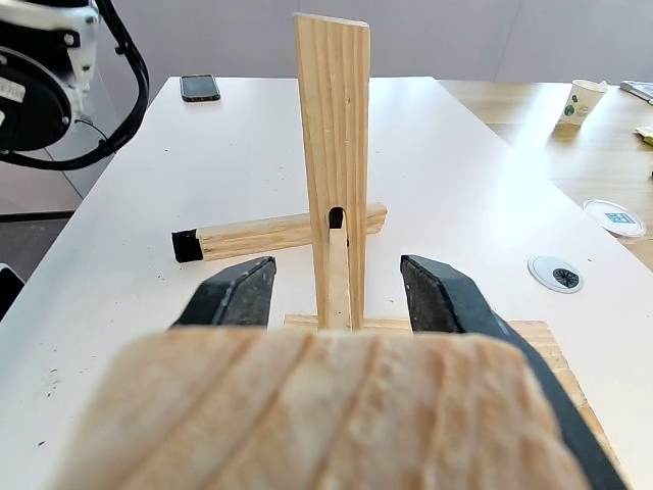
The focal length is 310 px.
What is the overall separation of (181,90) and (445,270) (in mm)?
779

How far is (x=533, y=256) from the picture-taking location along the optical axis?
35.4cm

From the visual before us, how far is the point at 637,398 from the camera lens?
245 mm

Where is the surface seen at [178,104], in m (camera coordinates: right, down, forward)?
(-0.317, -0.300, 0.627)

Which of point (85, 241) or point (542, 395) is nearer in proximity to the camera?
point (542, 395)

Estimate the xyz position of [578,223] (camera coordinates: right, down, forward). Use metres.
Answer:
(0.310, -0.038, 0.397)

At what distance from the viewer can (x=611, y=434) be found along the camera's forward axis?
8.91 inches

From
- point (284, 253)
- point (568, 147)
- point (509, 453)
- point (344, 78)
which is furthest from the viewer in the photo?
point (568, 147)

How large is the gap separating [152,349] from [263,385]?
25mm

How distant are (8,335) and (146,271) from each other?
11.9 centimetres

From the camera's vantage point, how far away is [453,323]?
70 mm

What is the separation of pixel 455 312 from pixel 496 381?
0.055ft

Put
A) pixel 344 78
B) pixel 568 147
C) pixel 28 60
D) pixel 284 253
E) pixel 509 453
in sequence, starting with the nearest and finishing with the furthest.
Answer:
pixel 509 453, pixel 344 78, pixel 28 60, pixel 284 253, pixel 568 147

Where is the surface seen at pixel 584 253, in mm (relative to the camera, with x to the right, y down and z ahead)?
(287, 1, 359)

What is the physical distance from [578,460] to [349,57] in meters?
0.14

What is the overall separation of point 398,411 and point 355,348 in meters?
0.01

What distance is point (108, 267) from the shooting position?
1.069ft

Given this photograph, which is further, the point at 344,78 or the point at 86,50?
the point at 86,50

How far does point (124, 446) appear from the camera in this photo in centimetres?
4.7

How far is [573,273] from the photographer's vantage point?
338 millimetres

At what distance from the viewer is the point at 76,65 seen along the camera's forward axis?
0.705 feet

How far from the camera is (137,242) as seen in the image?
353 mm
